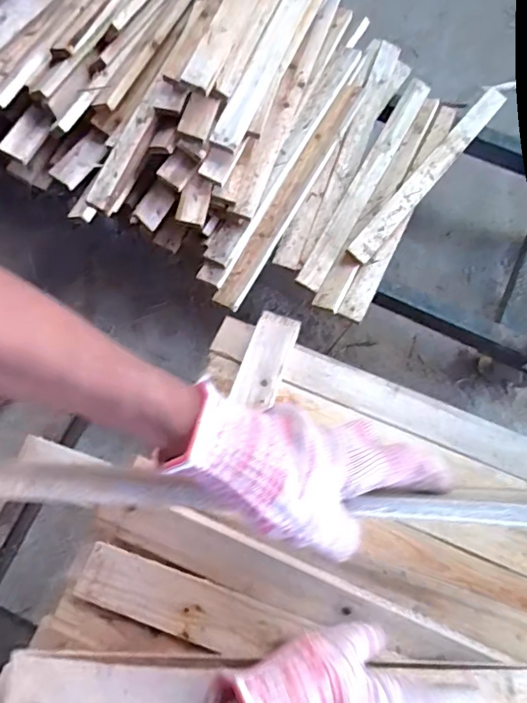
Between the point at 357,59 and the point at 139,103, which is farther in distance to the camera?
the point at 357,59

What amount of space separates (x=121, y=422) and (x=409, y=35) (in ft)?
4.33

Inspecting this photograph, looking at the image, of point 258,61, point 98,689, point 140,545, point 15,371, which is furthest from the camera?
point 258,61

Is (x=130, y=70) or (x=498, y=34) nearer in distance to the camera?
(x=130, y=70)

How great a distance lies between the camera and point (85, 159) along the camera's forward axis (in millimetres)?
790

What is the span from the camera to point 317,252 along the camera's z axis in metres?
0.85

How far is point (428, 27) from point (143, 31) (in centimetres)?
80.8

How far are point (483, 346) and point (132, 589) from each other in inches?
26.87

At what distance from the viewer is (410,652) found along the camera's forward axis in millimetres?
396

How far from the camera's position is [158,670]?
362 millimetres

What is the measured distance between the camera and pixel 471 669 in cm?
36.8

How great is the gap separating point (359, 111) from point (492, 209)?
0.39 metres

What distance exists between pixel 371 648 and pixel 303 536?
0.494ft

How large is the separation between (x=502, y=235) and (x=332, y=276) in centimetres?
49.2

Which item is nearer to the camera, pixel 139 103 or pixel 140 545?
pixel 140 545

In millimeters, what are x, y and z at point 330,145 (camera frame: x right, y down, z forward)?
(119, -364, 895)

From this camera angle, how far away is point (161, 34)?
2.598 ft

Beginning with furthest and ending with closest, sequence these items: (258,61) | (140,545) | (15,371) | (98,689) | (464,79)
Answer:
1. (464,79)
2. (258,61)
3. (140,545)
4. (98,689)
5. (15,371)

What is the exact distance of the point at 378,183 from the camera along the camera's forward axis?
0.90 meters

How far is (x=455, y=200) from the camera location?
110.4cm

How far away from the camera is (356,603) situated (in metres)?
0.41

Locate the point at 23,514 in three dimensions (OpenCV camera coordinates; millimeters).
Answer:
(-404, 274, 851)

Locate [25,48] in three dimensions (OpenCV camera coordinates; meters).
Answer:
(-0.357, -0.456, 0.761)
